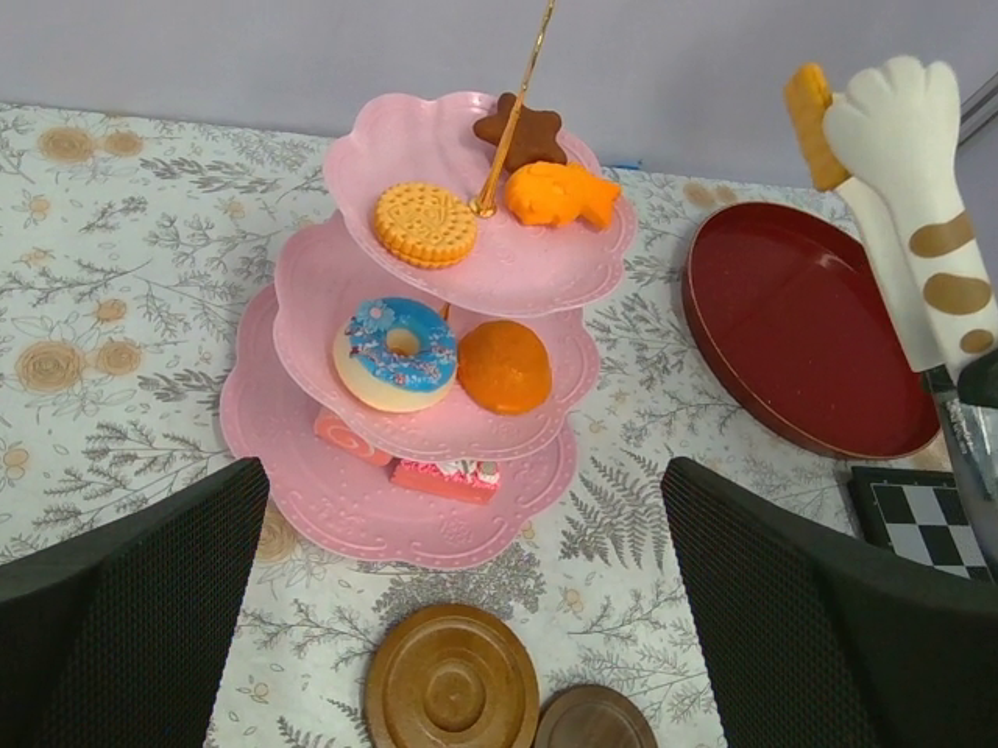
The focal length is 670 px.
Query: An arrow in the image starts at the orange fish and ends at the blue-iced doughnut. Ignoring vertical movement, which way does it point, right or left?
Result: Left.
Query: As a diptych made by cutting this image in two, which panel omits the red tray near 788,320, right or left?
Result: Left.
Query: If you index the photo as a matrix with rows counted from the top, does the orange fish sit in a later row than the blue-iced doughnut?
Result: No.
